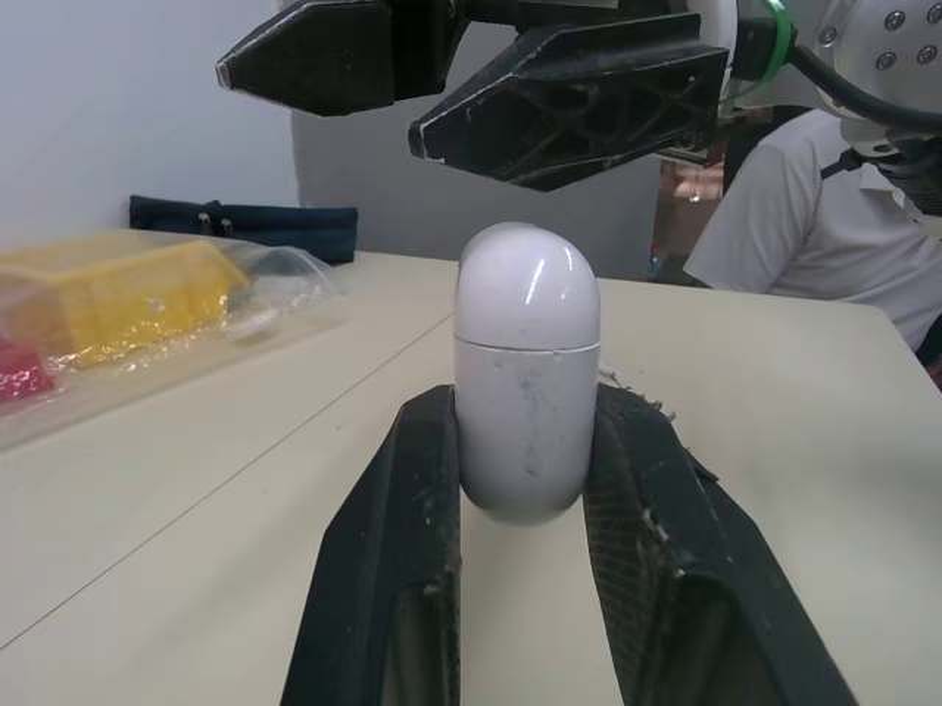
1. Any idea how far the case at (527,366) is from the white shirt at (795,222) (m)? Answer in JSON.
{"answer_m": 0.94}
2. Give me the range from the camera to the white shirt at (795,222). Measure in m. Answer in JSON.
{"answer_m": 0.86}
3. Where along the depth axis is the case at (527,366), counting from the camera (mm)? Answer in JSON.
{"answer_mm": 77}
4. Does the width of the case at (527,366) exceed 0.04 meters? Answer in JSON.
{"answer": false}
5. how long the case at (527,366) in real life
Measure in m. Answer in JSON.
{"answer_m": 0.04}
